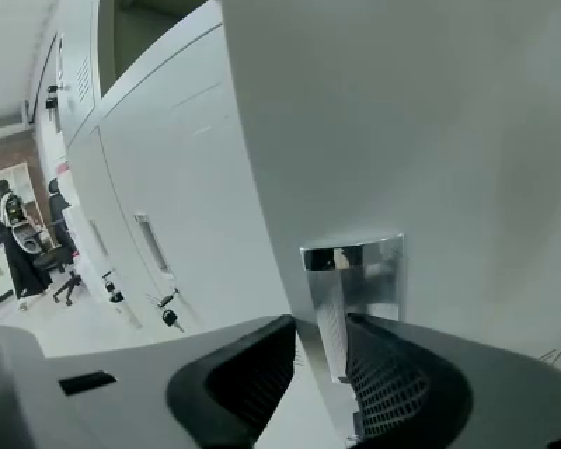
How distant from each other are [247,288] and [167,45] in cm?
25.8

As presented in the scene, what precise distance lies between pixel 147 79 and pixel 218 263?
21.2 centimetres

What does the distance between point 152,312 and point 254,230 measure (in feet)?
1.417

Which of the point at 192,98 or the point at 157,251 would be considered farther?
the point at 157,251

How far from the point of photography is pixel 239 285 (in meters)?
0.237

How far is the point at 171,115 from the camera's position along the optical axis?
18.4 cm

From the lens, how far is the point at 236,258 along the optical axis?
0.719 feet

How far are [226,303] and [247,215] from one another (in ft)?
0.470

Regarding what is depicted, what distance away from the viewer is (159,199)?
0.807 feet

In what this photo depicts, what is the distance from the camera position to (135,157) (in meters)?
0.242

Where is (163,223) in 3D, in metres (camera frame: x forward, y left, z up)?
(0.262, 0.149, 0.000)

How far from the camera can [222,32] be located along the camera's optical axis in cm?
12.9

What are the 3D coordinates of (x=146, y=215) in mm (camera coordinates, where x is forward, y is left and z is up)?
(278, 185, 10)

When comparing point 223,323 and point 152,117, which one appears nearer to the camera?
point 152,117

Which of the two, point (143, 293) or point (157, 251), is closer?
point (157, 251)

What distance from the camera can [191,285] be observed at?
0.293m

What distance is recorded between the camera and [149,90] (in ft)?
0.617
